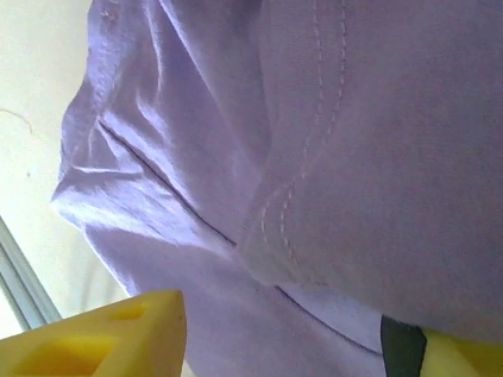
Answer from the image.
The sideways correction needed to align the end effector with the lavender cloth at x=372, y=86 is 1.5 cm right.
In the tool frame, the up-or-down offset from the tool line to the lavender cloth is 4.5 cm up.
